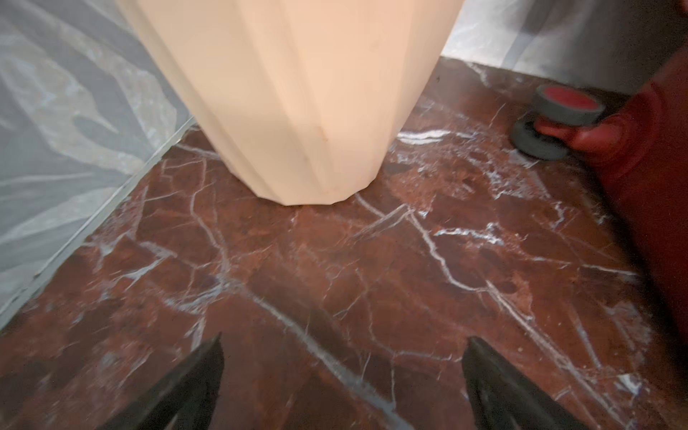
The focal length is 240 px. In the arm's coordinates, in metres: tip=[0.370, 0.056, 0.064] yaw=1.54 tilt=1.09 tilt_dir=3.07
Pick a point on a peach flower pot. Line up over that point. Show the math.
Peach flower pot: pixel (298, 111)
Going straight down, the gripper lands at: (336, 366)
Error right in the image ≈ -0.022 m
Error up in the image ≈ 0.085 m
Image right, in the arm's axes = (cos(yaw), sin(yaw)) = (cos(1.54), sin(1.54)) = (0.031, 1.000)
Image up, in the arm's axes = (-sin(yaw), cos(yaw)) = (-1.000, 0.031)
Move = error right · image right + error up · image up = -0.022 · (0.031, 1.000) + 0.085 · (-1.000, 0.031) = (-0.086, -0.019) m
New position = tip + move = (0.370, 0.056) + (-0.086, -0.019) = (0.284, 0.037) m
Length of the move = √((-0.086)² + (-0.019)²) = 0.088 m
Lined up to begin with (within 0.02 m)? 0.088 ≥ 0.02, so no
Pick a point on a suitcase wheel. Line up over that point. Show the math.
Suitcase wheel: pixel (565, 104)
Going straight down, the gripper lands at: (336, 366)
Error right in the image ≈ 0.205 m
Error up in the image ≈ 0.187 m
Image right, in the arm's axes = (cos(yaw), sin(yaw)) = (cos(1.54), sin(1.54)) = (0.031, 1.000)
Image up, in the arm's axes = (-sin(yaw), cos(yaw)) = (-1.000, 0.031)
Move = error right · image right + error up · image up = 0.205 · (0.031, 1.000) + 0.187 · (-1.000, 0.031) = (-0.181, 0.211) m
New position = tip + move = (0.370, 0.056) + (-0.181, 0.211) = (0.189, 0.267) m
Length of the move = √((-0.181)² + 0.211²) = 0.278 m
Lined up to begin with (within 0.02 m)? 0.278 ≥ 0.02, so no
